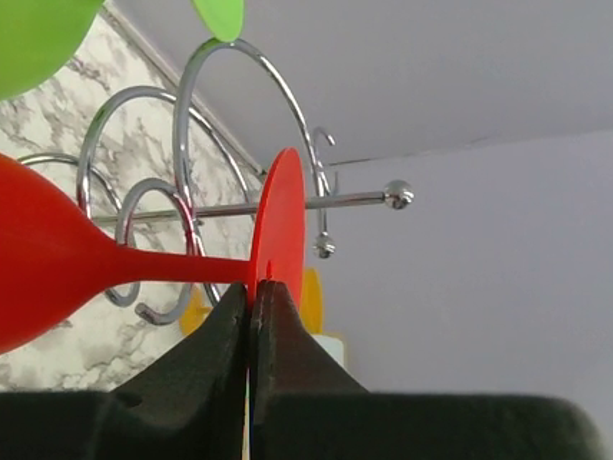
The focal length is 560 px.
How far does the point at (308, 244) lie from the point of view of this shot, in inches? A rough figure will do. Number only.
43
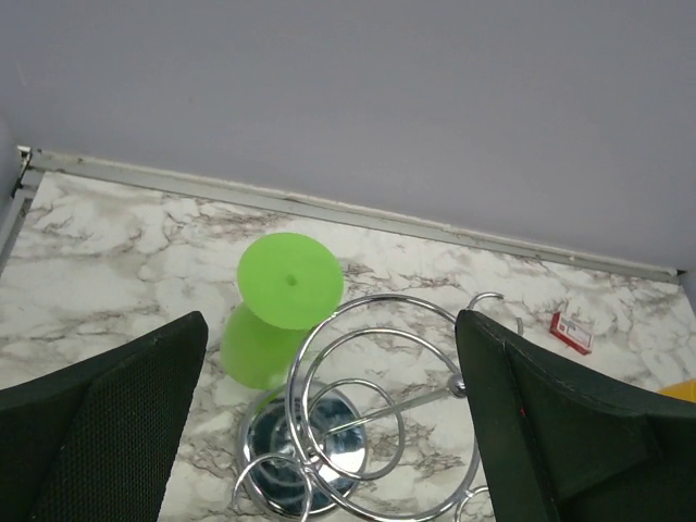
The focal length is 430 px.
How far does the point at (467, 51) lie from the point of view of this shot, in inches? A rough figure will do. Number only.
17
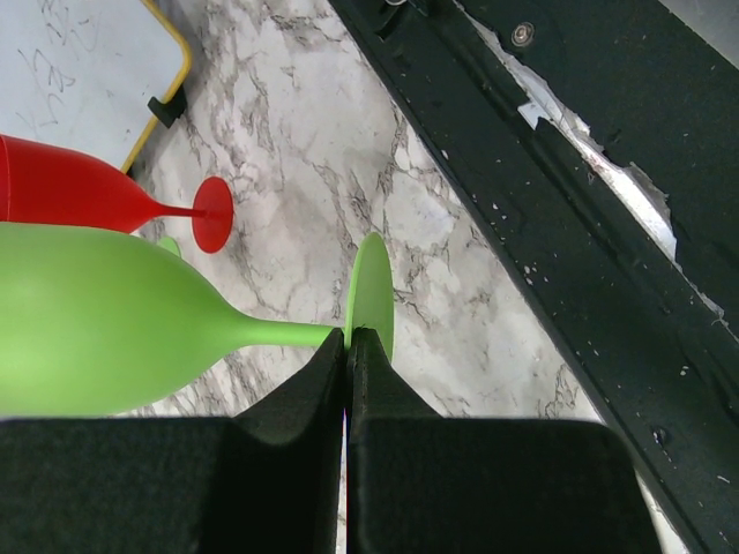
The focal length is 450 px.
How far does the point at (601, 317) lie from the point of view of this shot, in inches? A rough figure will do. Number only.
8
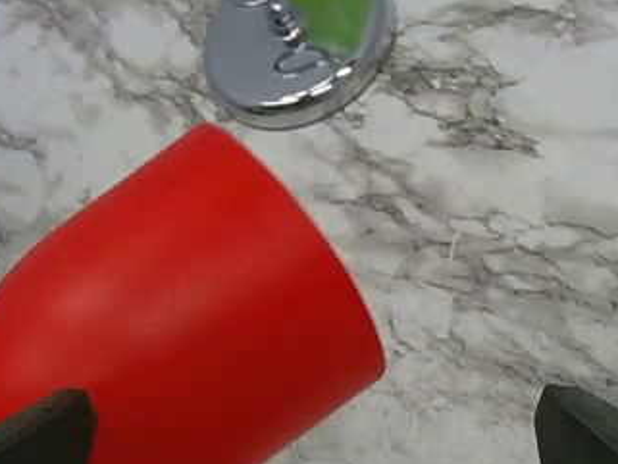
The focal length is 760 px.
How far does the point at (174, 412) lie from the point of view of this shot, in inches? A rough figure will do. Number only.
6
